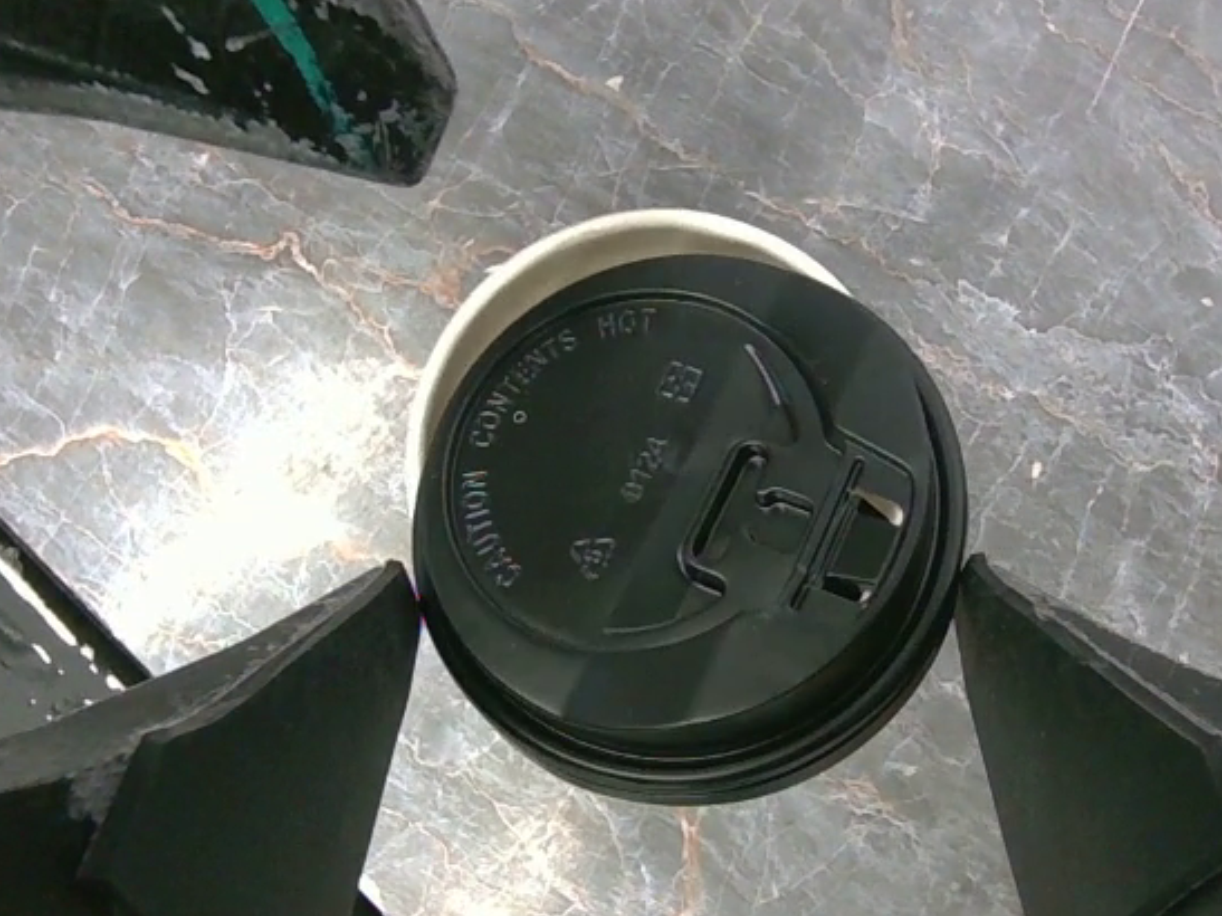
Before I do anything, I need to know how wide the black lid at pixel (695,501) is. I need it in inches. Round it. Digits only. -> 3
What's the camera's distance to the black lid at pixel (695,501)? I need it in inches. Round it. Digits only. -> 6
